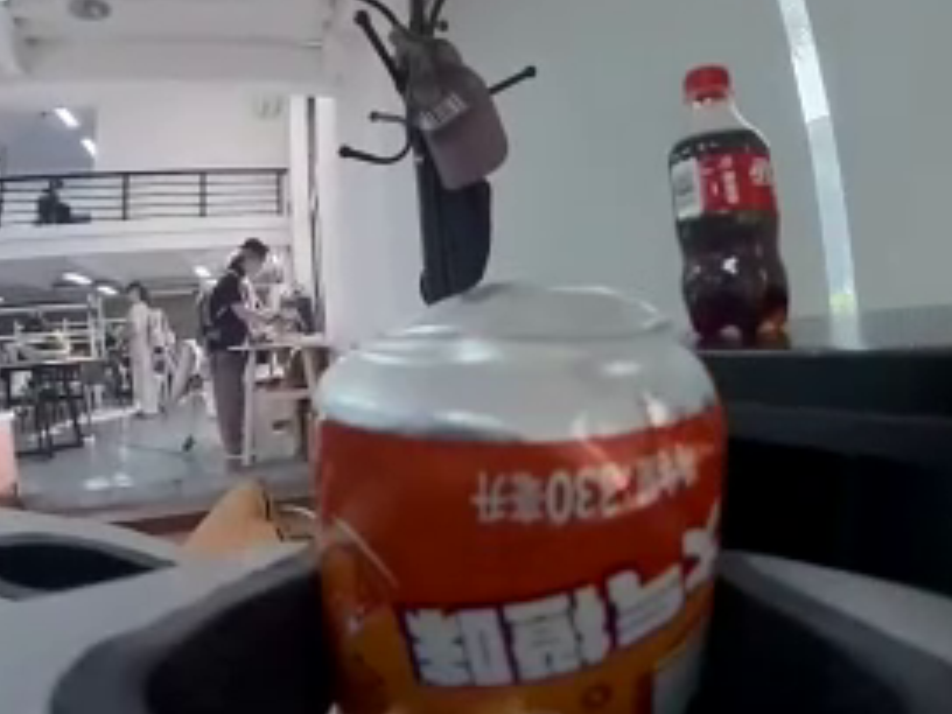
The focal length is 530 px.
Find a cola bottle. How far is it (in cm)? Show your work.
Location: (722, 166)
Endpoints: (677, 211), (775, 200)
Span in the image = sqrt((775 - 677)^2 + (211 - 200)^2) = 99 px
Physical span: about 5.6 cm
Depth = focal length * physical span / span in the image = 530 * 5.6 / 99 = 30.0 cm
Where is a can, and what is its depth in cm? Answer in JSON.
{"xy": [523, 460], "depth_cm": 5.6}
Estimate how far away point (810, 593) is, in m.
0.063
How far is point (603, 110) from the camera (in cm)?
117.6
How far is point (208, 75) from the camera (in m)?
2.805
